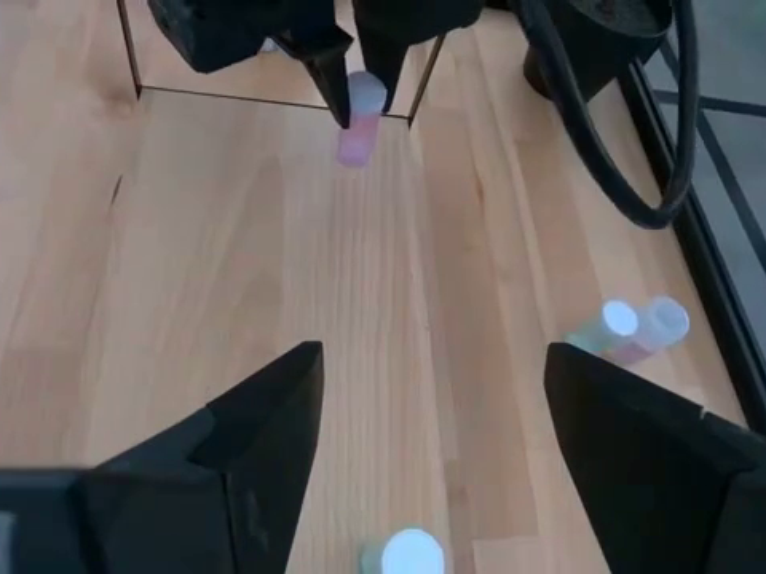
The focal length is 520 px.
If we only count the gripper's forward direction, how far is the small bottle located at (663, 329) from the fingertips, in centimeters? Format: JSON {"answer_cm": 22.5}
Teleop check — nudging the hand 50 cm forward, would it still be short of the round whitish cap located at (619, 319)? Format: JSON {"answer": false}
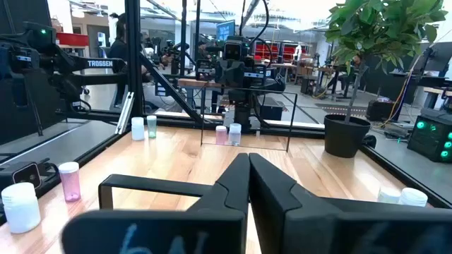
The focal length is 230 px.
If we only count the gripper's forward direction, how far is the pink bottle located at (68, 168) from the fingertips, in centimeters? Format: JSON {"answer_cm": 21.6}
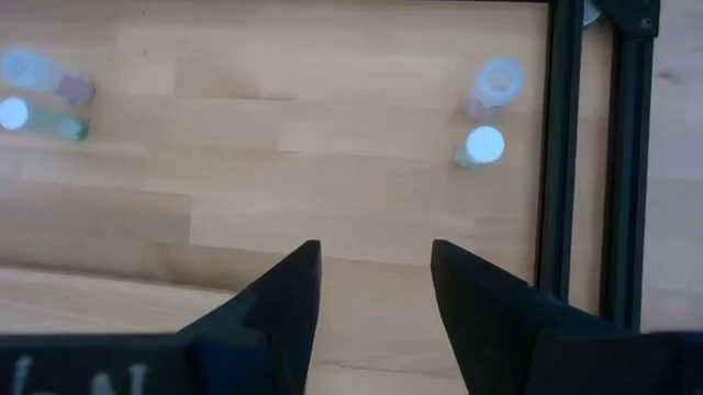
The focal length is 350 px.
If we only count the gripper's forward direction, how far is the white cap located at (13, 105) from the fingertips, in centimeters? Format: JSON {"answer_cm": 20.5}
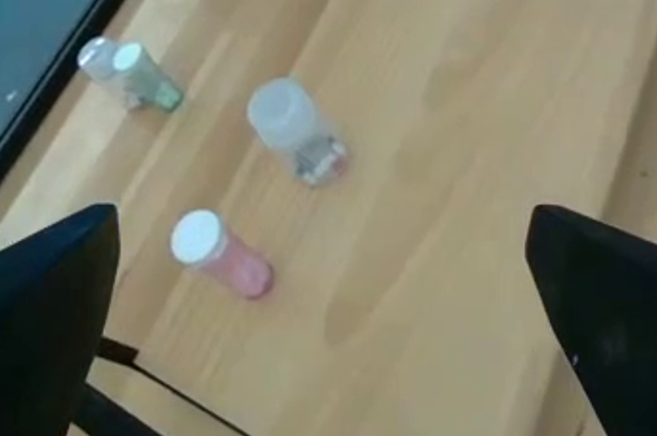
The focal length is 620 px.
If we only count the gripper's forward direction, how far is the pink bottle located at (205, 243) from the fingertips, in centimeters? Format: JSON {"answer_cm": 15.6}
